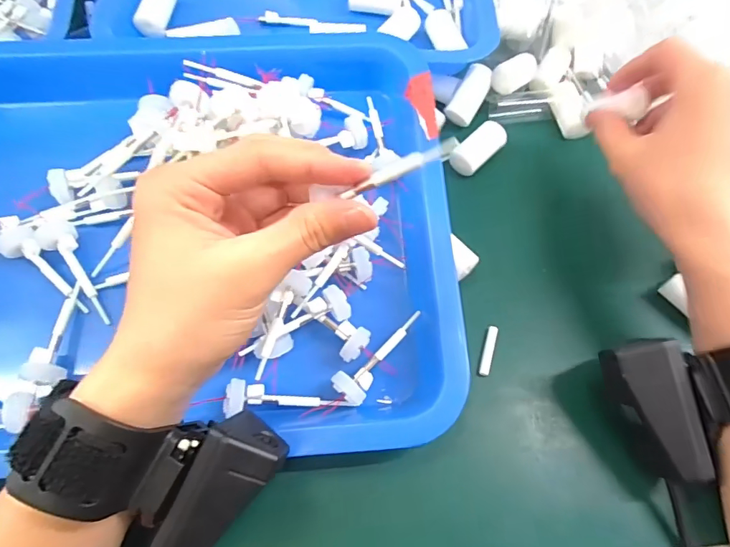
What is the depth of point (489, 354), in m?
0.27
